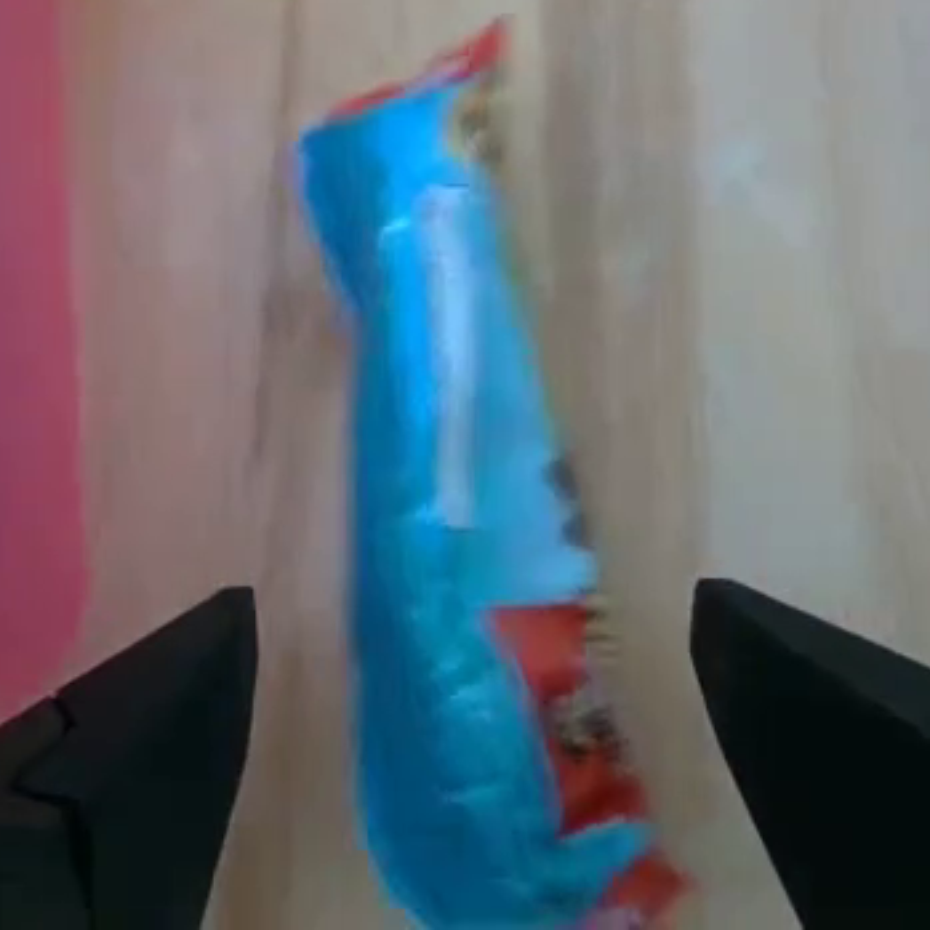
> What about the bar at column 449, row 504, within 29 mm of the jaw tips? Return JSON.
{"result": true}
